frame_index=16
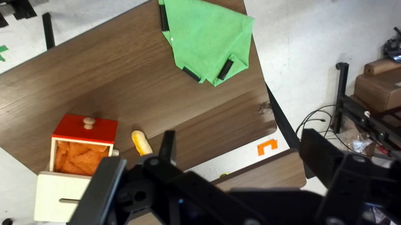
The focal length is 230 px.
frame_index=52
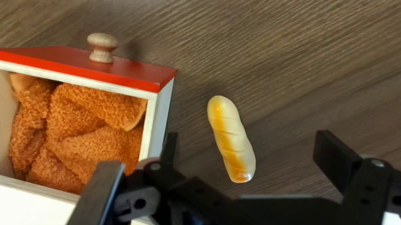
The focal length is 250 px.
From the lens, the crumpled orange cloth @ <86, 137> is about 20.0 cm away.
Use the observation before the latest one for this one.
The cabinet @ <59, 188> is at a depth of 48.4 cm.
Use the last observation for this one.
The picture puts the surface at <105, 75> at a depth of 16.4 cm.
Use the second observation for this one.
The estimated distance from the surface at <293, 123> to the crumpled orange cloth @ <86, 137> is 19.8 cm.
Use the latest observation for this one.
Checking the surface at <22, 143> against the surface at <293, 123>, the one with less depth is the surface at <22, 143>.
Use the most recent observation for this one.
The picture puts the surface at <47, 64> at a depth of 16.2 cm.
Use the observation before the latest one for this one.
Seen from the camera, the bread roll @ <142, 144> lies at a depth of 56.7 cm.
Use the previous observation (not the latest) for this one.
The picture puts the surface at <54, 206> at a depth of 50.8 cm.
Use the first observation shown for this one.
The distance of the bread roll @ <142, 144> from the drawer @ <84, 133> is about 13.9 cm.
